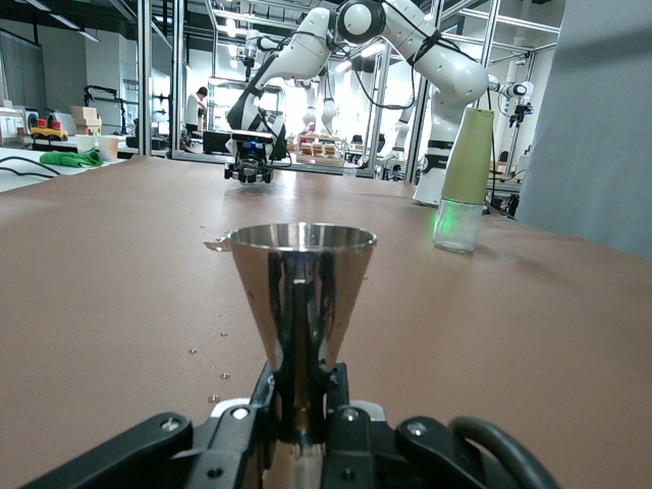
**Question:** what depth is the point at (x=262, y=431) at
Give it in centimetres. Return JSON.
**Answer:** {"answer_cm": 12.5}

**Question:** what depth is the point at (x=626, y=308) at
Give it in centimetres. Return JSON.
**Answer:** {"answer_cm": 48.1}

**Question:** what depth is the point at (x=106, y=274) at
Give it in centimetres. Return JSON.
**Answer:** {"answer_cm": 40.7}

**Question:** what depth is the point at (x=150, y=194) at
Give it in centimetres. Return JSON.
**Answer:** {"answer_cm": 86.6}

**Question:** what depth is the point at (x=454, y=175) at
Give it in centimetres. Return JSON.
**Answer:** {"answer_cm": 64.8}

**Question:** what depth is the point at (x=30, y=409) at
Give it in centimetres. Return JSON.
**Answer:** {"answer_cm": 21.5}

